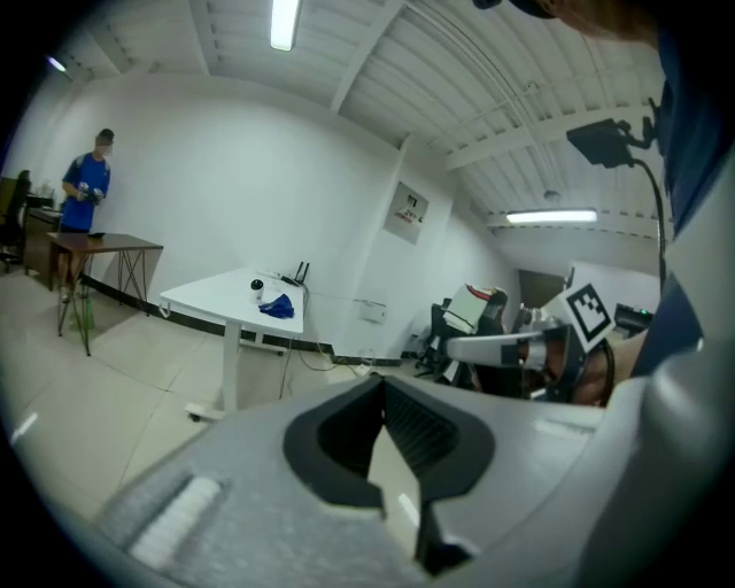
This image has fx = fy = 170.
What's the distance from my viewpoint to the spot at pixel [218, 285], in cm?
About 72.3 cm.
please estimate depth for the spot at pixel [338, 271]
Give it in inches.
About 70.4 in.
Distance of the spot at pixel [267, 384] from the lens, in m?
About 1.111 m.
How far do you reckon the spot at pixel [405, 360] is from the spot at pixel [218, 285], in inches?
About 89.9 in.
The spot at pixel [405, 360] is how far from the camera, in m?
About 2.335 m.
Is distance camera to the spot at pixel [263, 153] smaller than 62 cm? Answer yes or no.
No.
